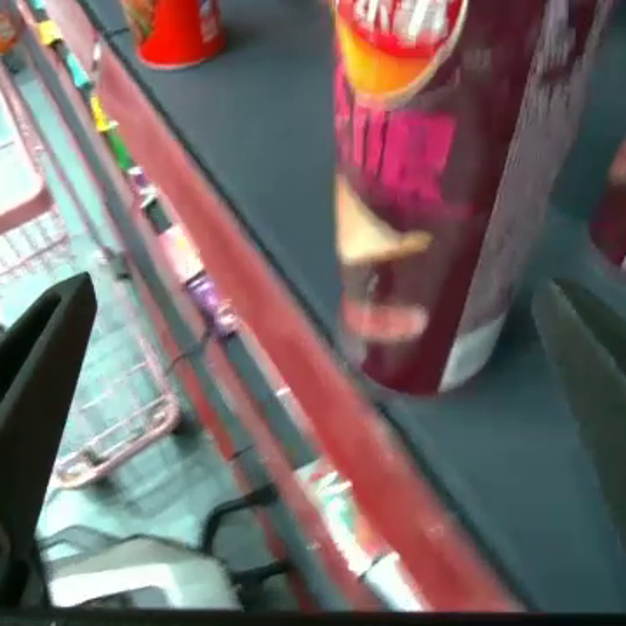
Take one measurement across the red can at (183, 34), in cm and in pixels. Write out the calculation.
True size ≈ 6.4 cm
Edges: (134, 34), (223, 34)
Size in pixels = 223 - 134 = 89 px
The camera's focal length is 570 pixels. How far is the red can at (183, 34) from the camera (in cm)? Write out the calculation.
Distance = focal length · true size / size in pixels = 570 · 6.4 / 89 = 41.0 cm
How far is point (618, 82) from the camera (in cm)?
34.7
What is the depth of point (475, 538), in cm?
20.1
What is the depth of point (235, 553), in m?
1.070
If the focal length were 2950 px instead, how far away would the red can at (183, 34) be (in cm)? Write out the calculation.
Distance = focal length · true size / size in pixels = 2950 · 6.4 / 89 = 212.1 cm
